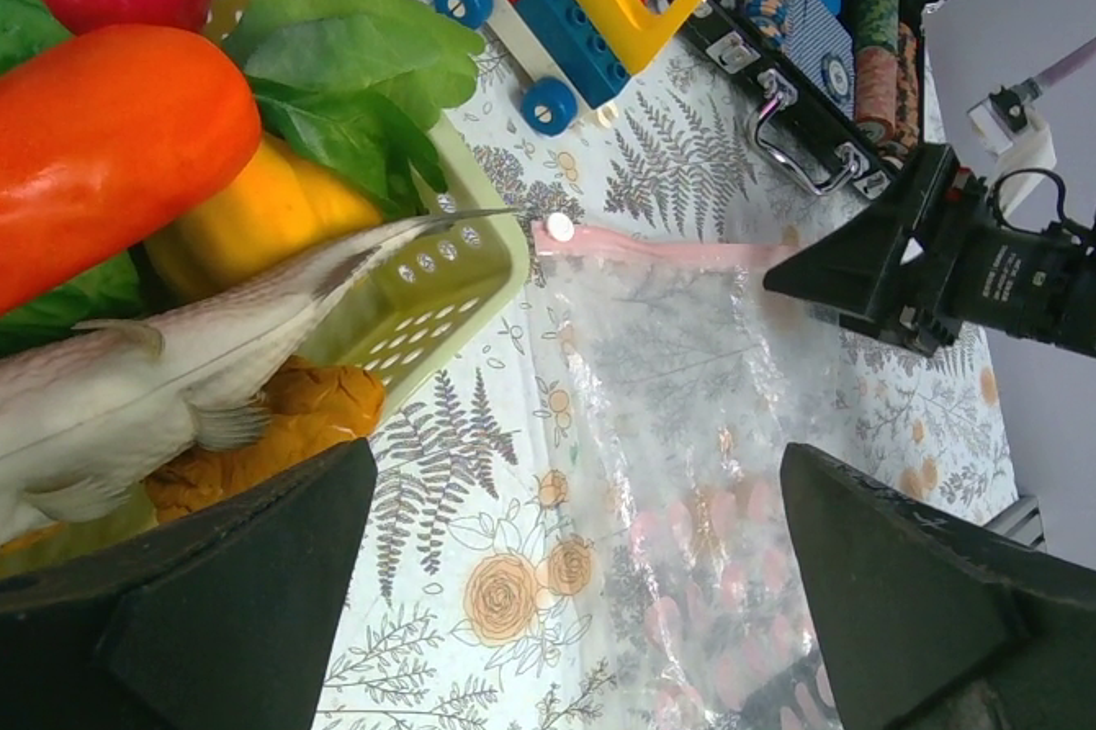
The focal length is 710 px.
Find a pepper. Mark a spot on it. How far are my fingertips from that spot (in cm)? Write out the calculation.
Where the fingertips would meet: at (572, 458), depth ~ 14.9 cm
Pepper: at (287, 207), depth ~ 20.6 cm
Ahead = object depth - fingertip depth = 20.6 - 14.9 = 5.7 cm
Right of the fingertips ~ -8.5 cm
Down from the fingertips ~ -6.6 cm
Total distance = sqrt(ahead**2 + right**2 + down**2) = sqrt(5.7**2 + (-8.5)**2 + (-6.6)**2) = 12.2 cm
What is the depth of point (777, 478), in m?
0.468
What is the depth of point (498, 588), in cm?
32.1
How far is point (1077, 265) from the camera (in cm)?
36.2
